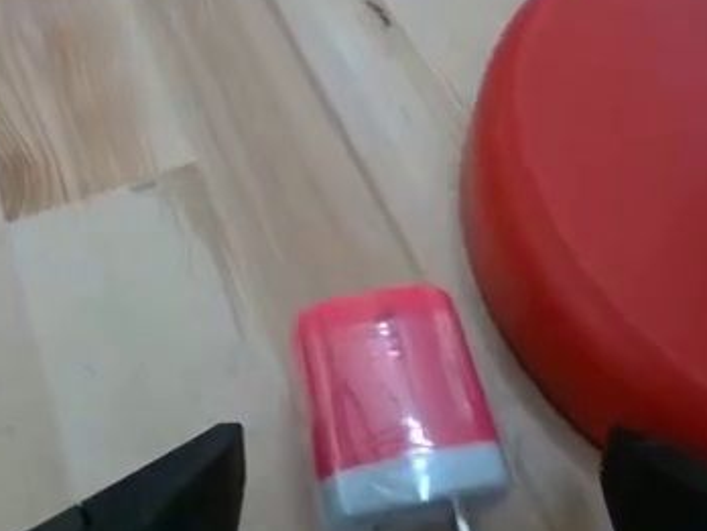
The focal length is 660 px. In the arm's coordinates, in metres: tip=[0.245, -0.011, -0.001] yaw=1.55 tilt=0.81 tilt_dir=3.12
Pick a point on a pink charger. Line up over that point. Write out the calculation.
Pink charger: at (395, 411)
Going straight down, the gripper lands at: (429, 454)
Gap right in the picture ≈ -0.006 m
Gap up in the picture ≈ 0.002 m
Picture right, in the arm's axes = (cos(yaw), sin(yaw)) = (cos(1.55), sin(1.55)) = (0.021, 1.000)
Picture up, in the arm's axes = (-sin(yaw), cos(yaw)) = (-1.000, 0.021)
Move = gap right × picture right + gap up × picture up = -0.006 × (0.021, 1.000) + 0.002 × (-1.000, 0.021) = (-0.002, -0.006) m
New position = tip + move = (0.245, -0.011) + (-0.002, -0.006) = (0.243, -0.017) m
Distance to move = √((-0.002)² + (-0.006)²) = 0.006 m
Lined up before the move (within 0.02 m)? 0.006 < 0.02, so yes
